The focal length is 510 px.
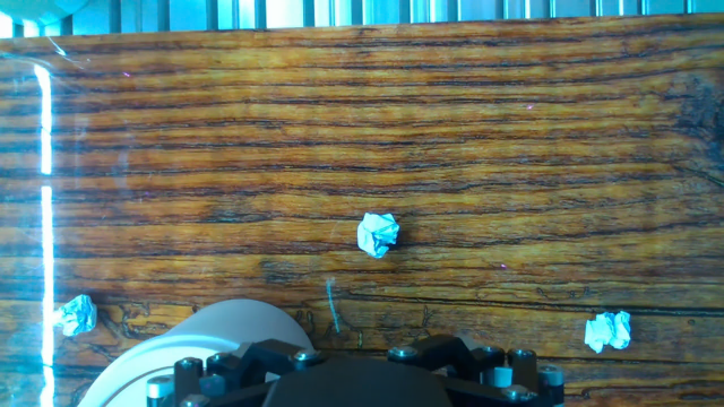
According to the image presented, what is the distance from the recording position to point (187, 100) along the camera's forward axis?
421 millimetres

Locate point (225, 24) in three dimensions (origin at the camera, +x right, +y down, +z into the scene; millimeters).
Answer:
(-115, -144, 422)

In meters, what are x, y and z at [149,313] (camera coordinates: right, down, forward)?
(-0.176, 0.094, 0.420)

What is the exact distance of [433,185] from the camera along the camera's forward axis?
424mm

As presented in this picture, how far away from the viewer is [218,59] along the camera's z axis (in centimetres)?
42.1

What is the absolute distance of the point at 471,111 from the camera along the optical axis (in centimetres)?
42.5

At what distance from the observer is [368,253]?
0.422 m

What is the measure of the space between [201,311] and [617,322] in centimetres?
32.9

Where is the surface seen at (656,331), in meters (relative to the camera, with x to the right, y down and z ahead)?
(0.242, 0.110, 0.426)

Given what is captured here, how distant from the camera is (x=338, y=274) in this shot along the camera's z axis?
1.386 ft

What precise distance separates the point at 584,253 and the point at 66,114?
1.446 feet

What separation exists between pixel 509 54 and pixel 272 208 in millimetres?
235

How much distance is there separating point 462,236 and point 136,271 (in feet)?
0.883

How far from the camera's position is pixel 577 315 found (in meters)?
0.425

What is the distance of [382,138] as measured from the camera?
0.423 m

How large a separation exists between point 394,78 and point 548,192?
0.522 feet

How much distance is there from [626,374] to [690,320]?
0.070 meters

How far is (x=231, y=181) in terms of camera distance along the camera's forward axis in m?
0.421
